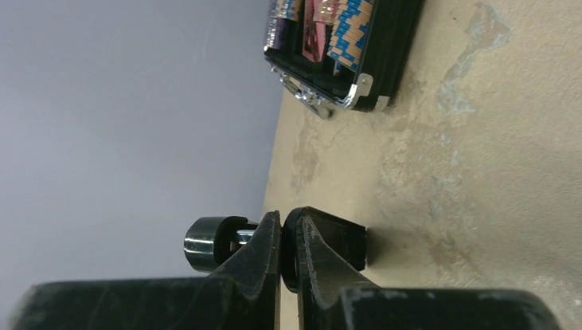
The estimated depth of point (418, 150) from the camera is 8.7 in.
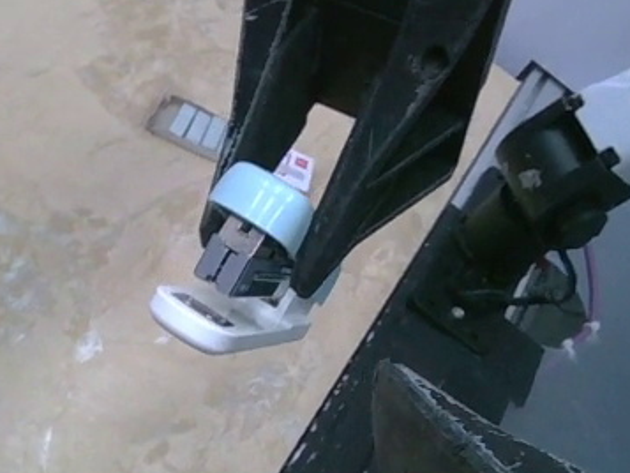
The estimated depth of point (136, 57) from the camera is 24.0 in.
